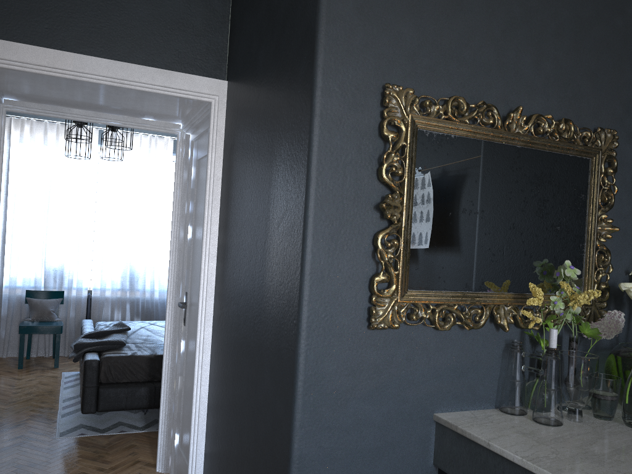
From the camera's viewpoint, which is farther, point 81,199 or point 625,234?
point 81,199

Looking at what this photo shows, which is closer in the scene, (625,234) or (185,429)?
(625,234)

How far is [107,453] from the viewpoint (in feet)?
12.3

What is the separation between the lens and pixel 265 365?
190cm

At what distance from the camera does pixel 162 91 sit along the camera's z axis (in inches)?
100

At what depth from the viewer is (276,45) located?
1.99m

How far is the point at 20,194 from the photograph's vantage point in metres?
6.31

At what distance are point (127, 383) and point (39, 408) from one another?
962mm

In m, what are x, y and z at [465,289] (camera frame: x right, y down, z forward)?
(0.50, 0.15, 1.85)

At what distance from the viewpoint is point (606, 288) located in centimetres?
209

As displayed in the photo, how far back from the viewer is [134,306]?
6845 mm

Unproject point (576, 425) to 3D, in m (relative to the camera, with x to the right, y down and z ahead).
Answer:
(0.86, 0.59, 1.80)

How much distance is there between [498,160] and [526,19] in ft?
1.74

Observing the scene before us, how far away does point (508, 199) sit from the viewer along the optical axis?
1916 millimetres

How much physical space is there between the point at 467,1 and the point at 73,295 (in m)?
6.05

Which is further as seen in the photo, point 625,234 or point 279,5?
point 625,234

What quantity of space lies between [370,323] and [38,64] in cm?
178

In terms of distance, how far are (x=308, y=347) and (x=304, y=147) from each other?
61cm

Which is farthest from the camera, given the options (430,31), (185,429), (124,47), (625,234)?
(185,429)

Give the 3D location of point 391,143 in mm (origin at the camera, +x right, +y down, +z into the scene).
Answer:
(234, -316, 1694)

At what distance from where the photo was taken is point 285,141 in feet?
6.05

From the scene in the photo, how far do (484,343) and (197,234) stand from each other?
1.89 meters

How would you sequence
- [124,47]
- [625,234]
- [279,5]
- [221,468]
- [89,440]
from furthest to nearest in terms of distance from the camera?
1. [89,440]
2. [124,47]
3. [221,468]
4. [625,234]
5. [279,5]
